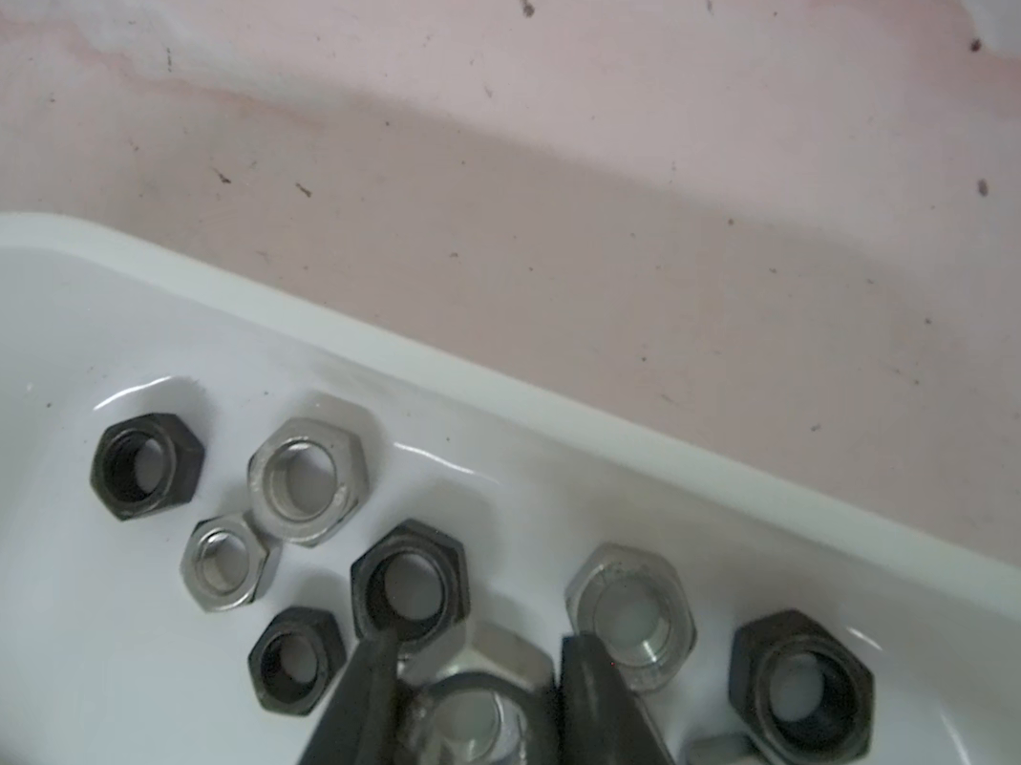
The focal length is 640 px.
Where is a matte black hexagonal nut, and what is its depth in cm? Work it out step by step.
Location: (802, 689)
Endpoints: (755, 738), (845, 647)
Size in the image = sqrt((845 - 755)**2 + (738 - 647)**2) = 128 px
Actual size ~ 2.4 cm
Depth = focal length * actual size / size in the image = 640 * 2.4 / 128 = 12.0 cm
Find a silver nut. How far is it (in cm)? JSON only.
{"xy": [625, 597], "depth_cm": 13.5}
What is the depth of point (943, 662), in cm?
13.2
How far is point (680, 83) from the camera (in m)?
0.168
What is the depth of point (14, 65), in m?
0.186
